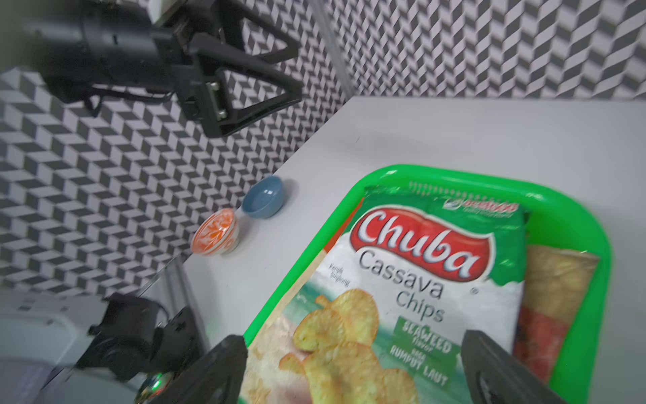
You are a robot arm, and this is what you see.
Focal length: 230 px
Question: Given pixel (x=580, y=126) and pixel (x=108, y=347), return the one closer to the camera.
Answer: pixel (x=108, y=347)

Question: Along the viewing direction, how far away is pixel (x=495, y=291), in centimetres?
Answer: ~17.1cm

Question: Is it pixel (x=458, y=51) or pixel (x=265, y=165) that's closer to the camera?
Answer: pixel (x=458, y=51)

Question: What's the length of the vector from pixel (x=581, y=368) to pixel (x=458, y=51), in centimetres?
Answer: ~54.8cm

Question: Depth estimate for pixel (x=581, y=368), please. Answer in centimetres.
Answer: ~14.8cm

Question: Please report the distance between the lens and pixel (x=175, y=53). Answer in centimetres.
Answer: ~16.3cm

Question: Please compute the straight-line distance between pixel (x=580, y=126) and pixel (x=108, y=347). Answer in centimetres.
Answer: ~74.5cm

